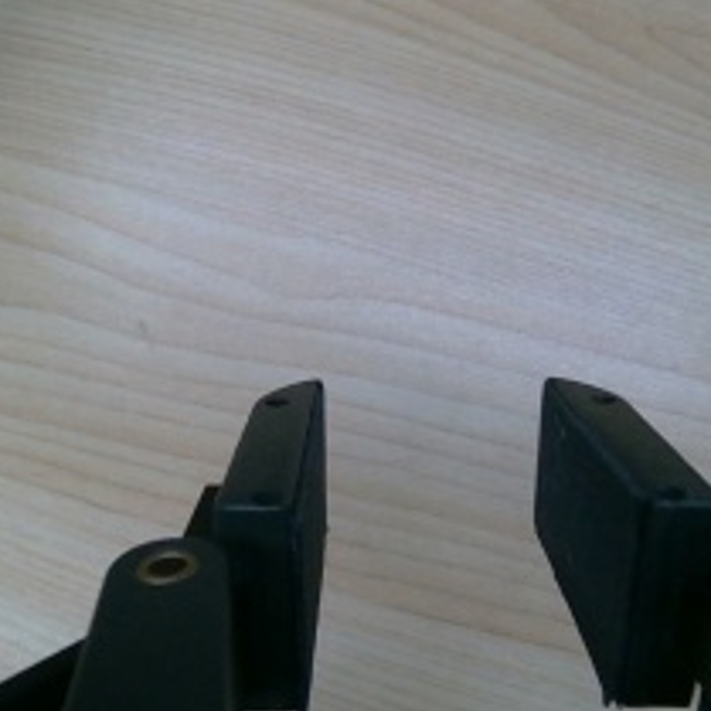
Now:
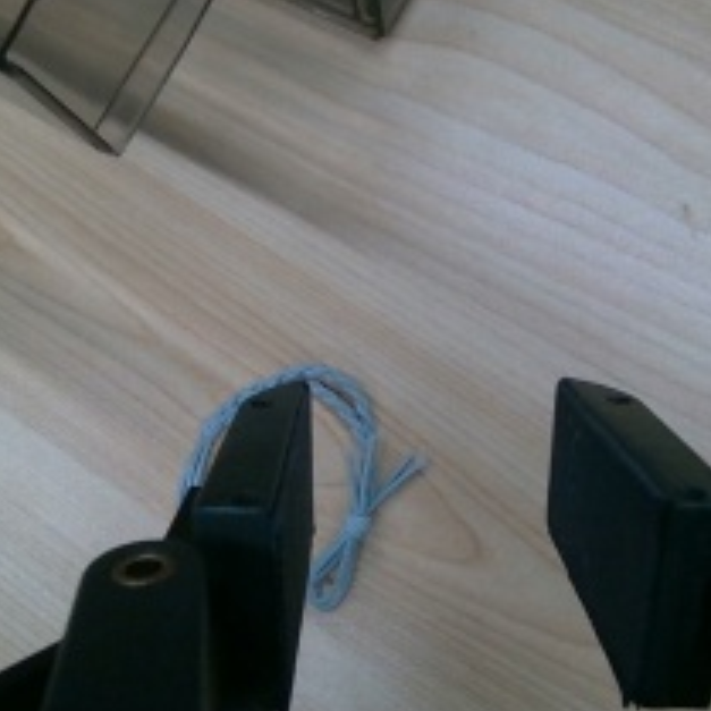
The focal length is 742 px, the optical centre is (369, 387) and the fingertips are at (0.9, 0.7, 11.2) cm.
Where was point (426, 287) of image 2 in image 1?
out of view
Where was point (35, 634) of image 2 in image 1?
out of view
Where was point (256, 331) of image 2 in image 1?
out of view
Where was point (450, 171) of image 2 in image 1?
out of view
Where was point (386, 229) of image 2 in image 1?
out of view
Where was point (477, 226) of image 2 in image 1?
out of view
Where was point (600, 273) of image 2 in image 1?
[70, 405]
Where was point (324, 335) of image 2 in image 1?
out of view
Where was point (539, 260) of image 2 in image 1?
[10, 405]
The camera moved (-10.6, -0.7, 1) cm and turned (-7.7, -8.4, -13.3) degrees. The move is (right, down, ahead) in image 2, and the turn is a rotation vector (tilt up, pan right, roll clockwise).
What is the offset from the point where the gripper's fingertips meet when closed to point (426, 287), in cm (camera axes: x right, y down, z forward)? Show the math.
Same point in image 1: out of view, so can't triangulate
Depth by eye: about 19.5 cm
Right of the camera = (x - centre x) * depth / focal length = (426 - 369) * 19.5 / 742 = 1.5 cm
Down from the camera = (y - centre y) * depth / focal length = (287 - 387) * 19.5 / 742 = -2.6 cm
From the fingertips = (right, down, depth) - fingertips = (1.5, -2.6, 19.5) - (0.9, 0.7, 11.2) = (0.6, -3.3, 8.3) cm
Between the fingers? no
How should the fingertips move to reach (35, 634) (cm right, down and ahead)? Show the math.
Same point in image 1: out of view, so can't triangulate
Depth by eye: about 19.2 cm
Right of the camera = (x - centre x) * depth / focal length = (35 - 369) * 19.2 / 742 = -8.6 cm
Down from the camera = (y - centre y) * depth / focal length = (634 - 387) * 19.2 / 742 = 6.4 cm
From the fingertips = (right, down, depth) - fingertips = (-8.6, 6.4, 19.2) - (0.9, 0.7, 11.2) = (-9.5, 5.7, 8.0) cm
Between the fingers? no
